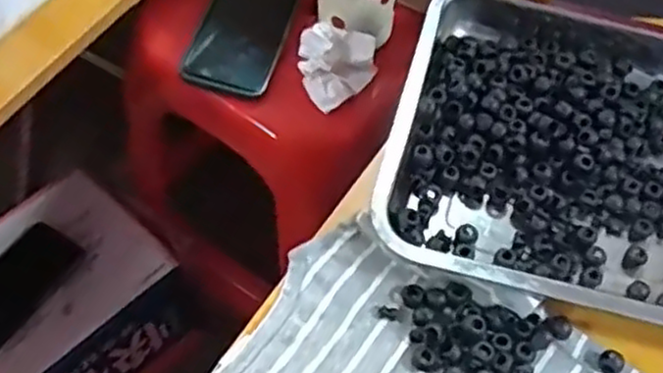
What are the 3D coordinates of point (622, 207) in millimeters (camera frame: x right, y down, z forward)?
(207, 15, 509)

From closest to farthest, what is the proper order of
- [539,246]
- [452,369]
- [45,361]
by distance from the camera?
1. [452,369]
2. [539,246]
3. [45,361]

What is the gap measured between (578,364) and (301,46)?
386 millimetres

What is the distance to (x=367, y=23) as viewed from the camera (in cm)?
67.8

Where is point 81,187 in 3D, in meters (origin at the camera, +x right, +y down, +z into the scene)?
(-0.299, 0.003, 0.913)

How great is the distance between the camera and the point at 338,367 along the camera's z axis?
45.2 cm

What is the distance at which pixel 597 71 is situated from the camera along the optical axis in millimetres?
572

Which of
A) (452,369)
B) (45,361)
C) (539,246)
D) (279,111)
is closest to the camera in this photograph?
(452,369)

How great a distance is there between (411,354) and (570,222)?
0.151m

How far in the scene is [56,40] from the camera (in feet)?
2.136

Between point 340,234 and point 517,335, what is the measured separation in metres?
0.136

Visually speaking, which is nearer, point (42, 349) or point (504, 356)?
point (504, 356)

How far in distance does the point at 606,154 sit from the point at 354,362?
237mm

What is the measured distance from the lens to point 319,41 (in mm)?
665

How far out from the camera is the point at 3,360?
31.79 inches

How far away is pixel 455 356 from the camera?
0.448 meters

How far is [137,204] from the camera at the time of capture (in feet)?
2.895

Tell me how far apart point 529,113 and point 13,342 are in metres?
0.610

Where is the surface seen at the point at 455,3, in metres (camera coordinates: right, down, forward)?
(0.098, -0.142, 0.578)

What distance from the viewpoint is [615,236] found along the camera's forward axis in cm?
50.8

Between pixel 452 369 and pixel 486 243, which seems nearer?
pixel 452 369

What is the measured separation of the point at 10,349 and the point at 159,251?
0.188m

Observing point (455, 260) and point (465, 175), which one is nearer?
point (455, 260)
